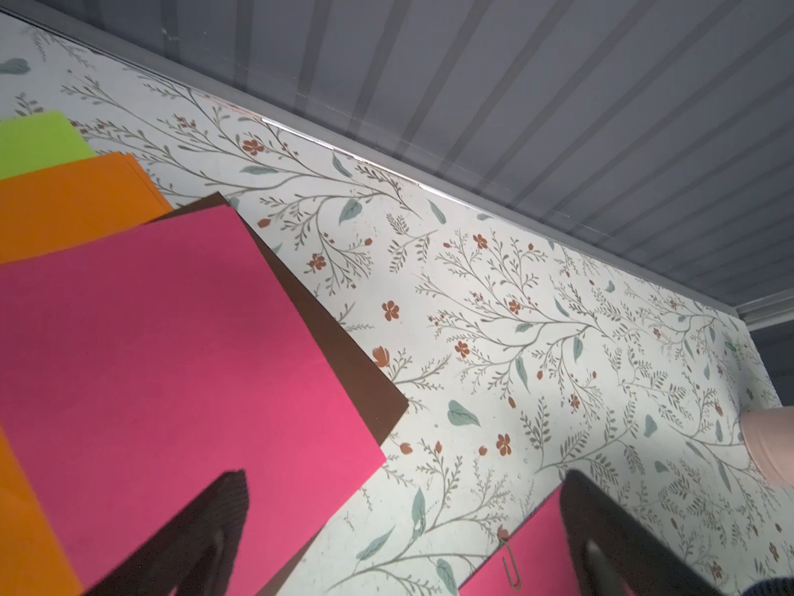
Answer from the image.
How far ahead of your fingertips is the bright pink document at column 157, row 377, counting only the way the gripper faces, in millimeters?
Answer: About 90 mm, forward only.
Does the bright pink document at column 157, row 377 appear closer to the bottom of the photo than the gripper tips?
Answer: No.
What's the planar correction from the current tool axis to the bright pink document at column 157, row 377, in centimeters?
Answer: You'd move 14.0 cm left and 3.8 cm down.
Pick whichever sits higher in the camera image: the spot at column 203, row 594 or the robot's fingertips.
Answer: In the camera image, the robot's fingertips appear higher than the spot at column 203, row 594.
